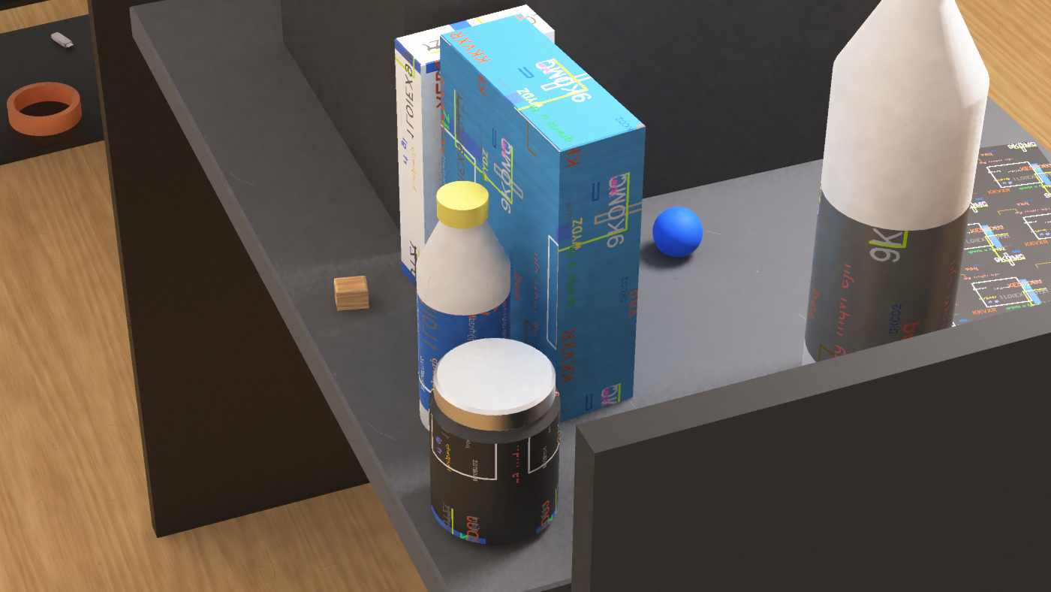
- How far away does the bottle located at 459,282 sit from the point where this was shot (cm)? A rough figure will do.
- Approx. 130cm
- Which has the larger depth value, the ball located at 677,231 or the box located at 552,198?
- The ball
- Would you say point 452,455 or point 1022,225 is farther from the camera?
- Point 1022,225
